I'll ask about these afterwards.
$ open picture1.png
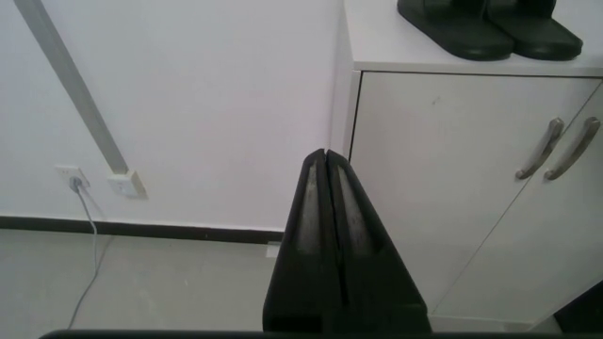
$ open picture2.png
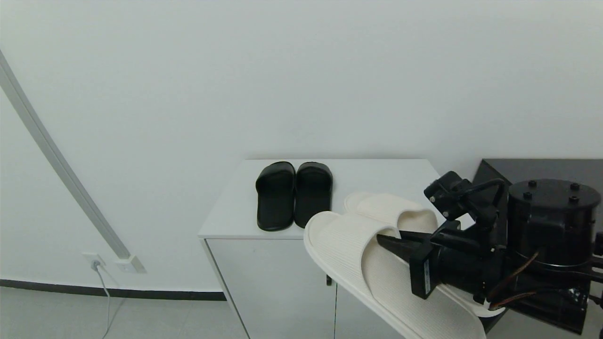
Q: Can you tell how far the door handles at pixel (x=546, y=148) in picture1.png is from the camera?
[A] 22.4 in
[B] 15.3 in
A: [B]
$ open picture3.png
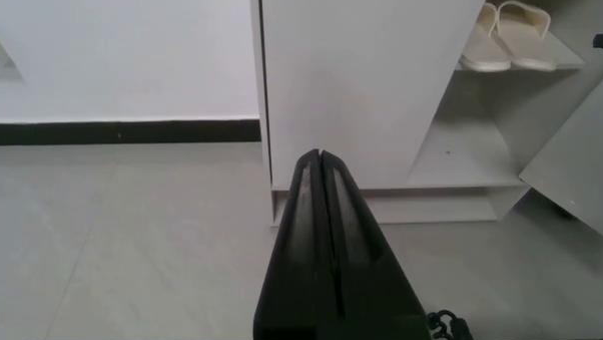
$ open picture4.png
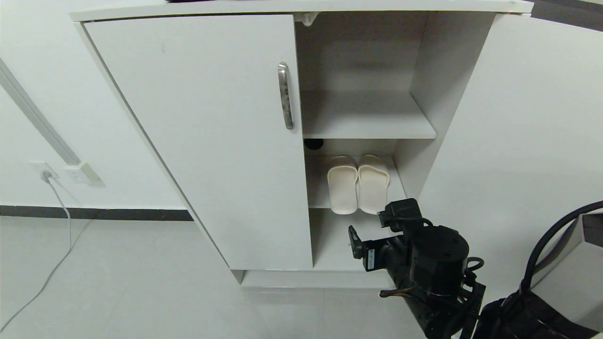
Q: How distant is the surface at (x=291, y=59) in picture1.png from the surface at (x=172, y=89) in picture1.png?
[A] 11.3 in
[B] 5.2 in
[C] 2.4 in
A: [A]
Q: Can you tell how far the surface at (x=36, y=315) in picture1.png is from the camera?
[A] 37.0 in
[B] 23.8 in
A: [A]
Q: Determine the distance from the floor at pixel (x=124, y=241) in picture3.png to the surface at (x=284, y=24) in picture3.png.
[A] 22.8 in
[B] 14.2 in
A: [A]
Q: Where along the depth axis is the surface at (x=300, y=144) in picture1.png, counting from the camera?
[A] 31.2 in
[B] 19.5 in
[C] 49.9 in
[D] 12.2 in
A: [A]
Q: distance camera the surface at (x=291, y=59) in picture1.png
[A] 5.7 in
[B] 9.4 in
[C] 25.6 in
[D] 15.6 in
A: [C]
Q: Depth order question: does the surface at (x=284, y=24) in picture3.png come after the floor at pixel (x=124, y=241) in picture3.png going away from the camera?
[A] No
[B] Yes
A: [A]
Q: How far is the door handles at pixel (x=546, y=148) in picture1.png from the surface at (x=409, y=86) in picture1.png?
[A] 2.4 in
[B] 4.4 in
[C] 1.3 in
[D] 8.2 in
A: [D]
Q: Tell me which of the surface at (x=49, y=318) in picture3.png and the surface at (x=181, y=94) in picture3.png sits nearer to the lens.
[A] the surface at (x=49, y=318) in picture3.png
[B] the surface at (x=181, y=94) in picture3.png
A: [A]
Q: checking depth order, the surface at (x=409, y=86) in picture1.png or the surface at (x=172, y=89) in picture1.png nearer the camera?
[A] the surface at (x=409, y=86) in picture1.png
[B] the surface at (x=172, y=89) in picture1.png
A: [A]
